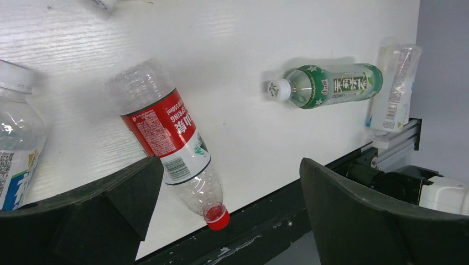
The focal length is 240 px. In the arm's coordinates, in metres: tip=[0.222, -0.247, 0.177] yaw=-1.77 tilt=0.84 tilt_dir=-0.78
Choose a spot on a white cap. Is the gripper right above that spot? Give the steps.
White cap: at (16, 75)
Where the gripper would land: (177, 131)
Gap right in the image: about -0.119 m
Gap up in the image: about 0.053 m
Image right, in the arm's axes = (cos(yaw), sin(yaw)) = (cos(-1.77), sin(-1.77)) = (-0.198, -0.980)
Image up, in the arm's axes = (-sin(yaw), cos(yaw)) = (0.980, -0.198)
Move = gap right * image right + gap up * image up = -0.119 * (-0.198, -0.980) + 0.053 * (0.980, -0.198) = (0.076, 0.106) m
New position = tip + move = (0.222, -0.247) + (0.076, 0.106) = (0.298, -0.141) m
Distance to move = sqrt(0.076^2 + 0.106^2) = 0.130 m
Lined up (within 0.02 m)? 0.130 >= 0.02, so no
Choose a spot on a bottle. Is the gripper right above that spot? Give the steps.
Bottle: at (140, 91)
Where the gripper would land: (177, 131)
Gap right in the image: about -0.032 m
Gap up in the image: about 0.041 m
Image right, in the arm's axes = (cos(yaw), sin(yaw)) = (cos(-1.77), sin(-1.77)) = (-0.198, -0.980)
Image up, in the arm's axes = (-sin(yaw), cos(yaw)) = (0.980, -0.198)
Move = gap right * image right + gap up * image up = -0.032 * (-0.198, -0.980) + 0.041 * (0.980, -0.198) = (0.047, 0.023) m
New position = tip + move = (0.222, -0.247) + (0.047, 0.023) = (0.269, -0.224) m
Distance to move = sqrt(0.047^2 + 0.023^2) = 0.052 m
Lined up (within 0.02 m)? 0.052 >= 0.02, so no
